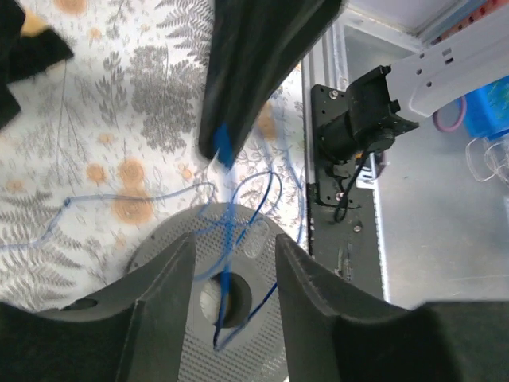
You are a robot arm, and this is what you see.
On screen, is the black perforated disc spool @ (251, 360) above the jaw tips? No.
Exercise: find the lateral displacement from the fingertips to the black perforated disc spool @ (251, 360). Something like 1.3 centimetres to the right.
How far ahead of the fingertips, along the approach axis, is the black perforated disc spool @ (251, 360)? 0.9 centimetres ahead.
